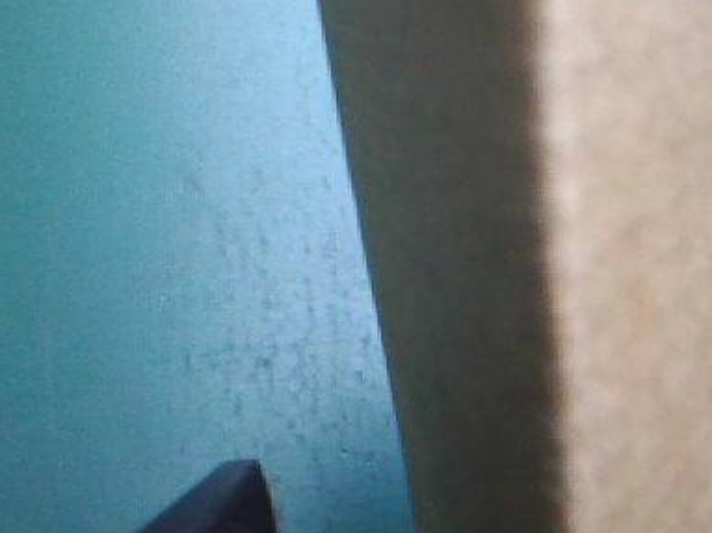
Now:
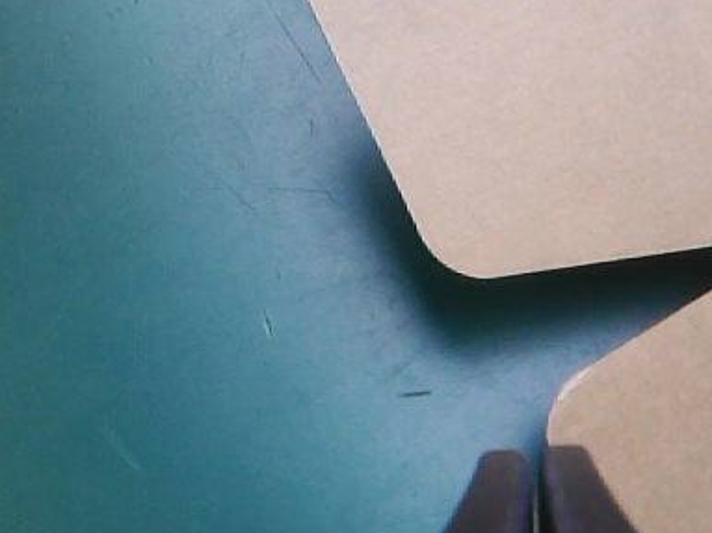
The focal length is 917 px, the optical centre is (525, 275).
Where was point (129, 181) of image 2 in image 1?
out of view
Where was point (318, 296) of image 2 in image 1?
out of view
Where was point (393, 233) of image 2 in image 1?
out of view
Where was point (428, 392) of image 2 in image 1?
out of view
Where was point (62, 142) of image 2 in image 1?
out of view
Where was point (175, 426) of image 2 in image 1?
out of view
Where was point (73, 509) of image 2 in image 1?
out of view
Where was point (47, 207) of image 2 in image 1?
out of view
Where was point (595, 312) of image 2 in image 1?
out of view
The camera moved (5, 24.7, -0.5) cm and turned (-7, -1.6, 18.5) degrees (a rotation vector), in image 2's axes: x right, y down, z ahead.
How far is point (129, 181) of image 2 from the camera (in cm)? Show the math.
In image 1: out of view, so can't triangulate
Depth by eye ≈ 30.3 cm
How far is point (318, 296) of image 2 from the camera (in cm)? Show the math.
In image 1: out of view, so can't triangulate
Depth by eye ≈ 29.8 cm
